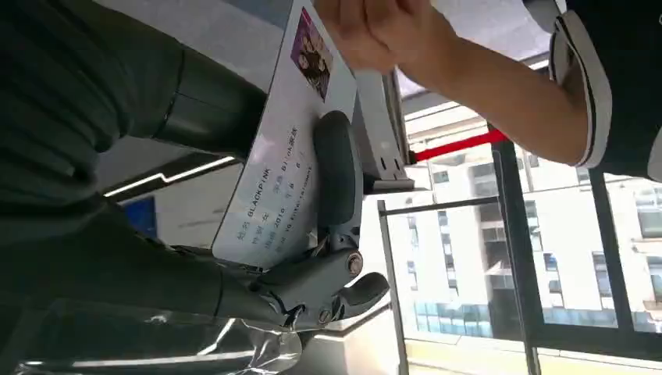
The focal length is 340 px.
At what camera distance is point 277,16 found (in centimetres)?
180.7

